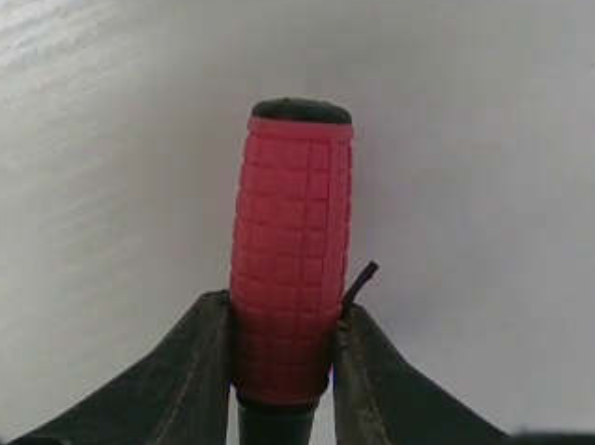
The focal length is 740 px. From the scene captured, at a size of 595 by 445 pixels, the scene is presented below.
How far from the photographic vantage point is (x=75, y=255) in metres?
0.154

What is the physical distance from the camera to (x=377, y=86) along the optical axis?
15.1 centimetres

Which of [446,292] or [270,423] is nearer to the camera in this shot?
[270,423]

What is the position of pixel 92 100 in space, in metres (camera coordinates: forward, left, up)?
(0.144, 0.040, 0.024)

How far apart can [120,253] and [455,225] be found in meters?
0.073

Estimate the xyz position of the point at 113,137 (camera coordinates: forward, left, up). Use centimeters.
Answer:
(14.7, 3.7, 1.7)

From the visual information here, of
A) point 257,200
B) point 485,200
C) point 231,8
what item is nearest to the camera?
point 257,200

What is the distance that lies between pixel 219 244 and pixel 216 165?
0.057 feet

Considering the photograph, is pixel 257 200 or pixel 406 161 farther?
pixel 406 161

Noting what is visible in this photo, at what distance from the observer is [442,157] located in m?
0.158

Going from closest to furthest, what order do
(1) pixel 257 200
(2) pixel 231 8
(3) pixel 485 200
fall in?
(1) pixel 257 200 < (2) pixel 231 8 < (3) pixel 485 200

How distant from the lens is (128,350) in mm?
162

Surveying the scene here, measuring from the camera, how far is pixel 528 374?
18.0 cm

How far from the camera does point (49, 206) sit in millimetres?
150

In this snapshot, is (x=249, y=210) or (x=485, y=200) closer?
(x=249, y=210)

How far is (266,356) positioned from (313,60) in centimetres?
6.1

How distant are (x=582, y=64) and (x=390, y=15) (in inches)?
1.73

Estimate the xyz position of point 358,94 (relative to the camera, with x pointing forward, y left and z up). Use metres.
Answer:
(0.151, -0.012, 0.026)

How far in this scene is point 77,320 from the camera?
158mm

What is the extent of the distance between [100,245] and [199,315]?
34mm

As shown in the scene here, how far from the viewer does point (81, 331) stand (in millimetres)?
159

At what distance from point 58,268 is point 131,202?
0.021 m

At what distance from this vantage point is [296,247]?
4.75 inches
